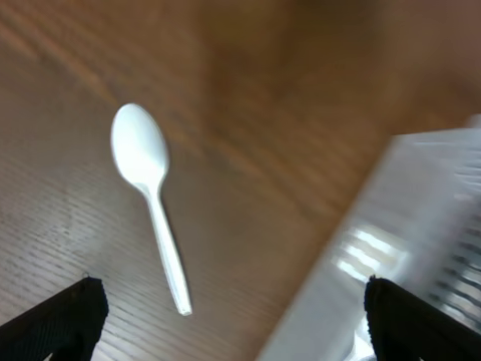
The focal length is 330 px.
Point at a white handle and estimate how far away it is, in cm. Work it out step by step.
Pixel: (170, 259)
Edge pixels: (150, 192), (186, 314)
Apparent span = sqrt((186 - 150)**2 + (314 - 192)**2) = 127 px
True span ~ 10.5 cm
Depth = focal length * true span / apparent span = 330 * 10.5 / 127 = 27.3 cm
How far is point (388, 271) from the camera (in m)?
0.290
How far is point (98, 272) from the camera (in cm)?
24.8
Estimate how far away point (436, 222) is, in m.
0.290
